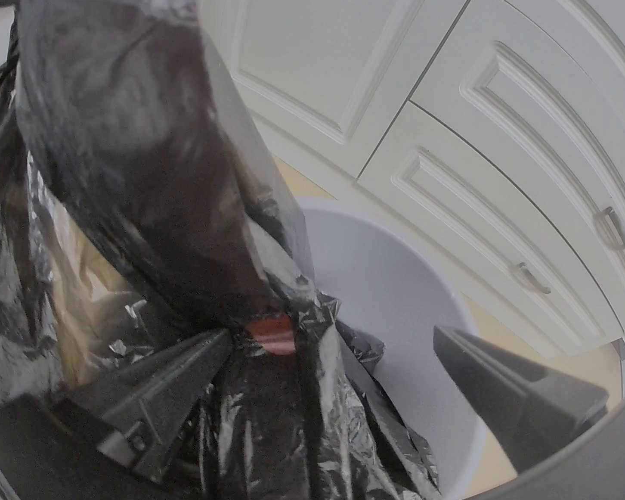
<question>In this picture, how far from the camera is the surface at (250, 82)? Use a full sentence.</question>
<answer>The distance from the camera to the surface at (250, 82) is 37 centimeters.</answer>
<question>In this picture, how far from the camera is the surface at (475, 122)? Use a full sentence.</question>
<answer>The distance from the camera to the surface at (475, 122) is 22 centimeters.</answer>
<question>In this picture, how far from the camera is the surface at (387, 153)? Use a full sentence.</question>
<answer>The distance from the camera to the surface at (387, 153) is 33 centimeters.</answer>
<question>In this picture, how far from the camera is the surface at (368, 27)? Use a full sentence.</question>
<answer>The distance from the camera to the surface at (368, 27) is 20 centimeters.</answer>
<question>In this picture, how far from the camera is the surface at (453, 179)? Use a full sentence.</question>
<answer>The distance from the camera to the surface at (453, 179) is 30 centimeters.</answer>
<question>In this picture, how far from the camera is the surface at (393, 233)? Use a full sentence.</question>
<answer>The distance from the camera to the surface at (393, 233) is 15 centimeters.</answer>
